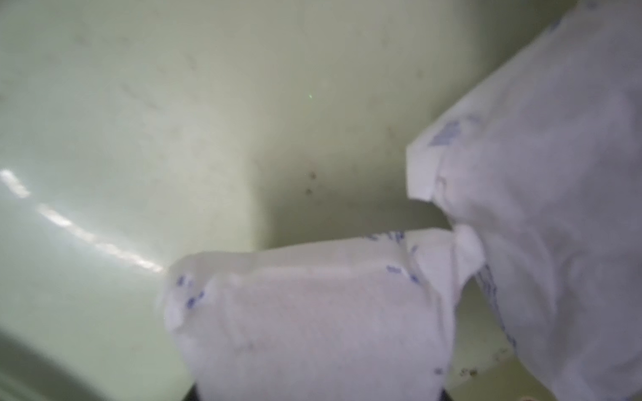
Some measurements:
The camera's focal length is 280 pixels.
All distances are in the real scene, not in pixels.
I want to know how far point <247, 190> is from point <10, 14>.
About 7.0 cm, straight-line.
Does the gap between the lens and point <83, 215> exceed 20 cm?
no
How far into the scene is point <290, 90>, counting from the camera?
8.1 cm.
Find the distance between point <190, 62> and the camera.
Estimated at 7.4 cm.
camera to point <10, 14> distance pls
Roughly 6.3 cm from the viewpoint.
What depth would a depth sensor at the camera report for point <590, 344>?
7.4 cm from the camera.
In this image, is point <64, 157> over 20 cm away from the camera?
no
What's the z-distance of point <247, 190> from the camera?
Estimated at 9.0 cm.
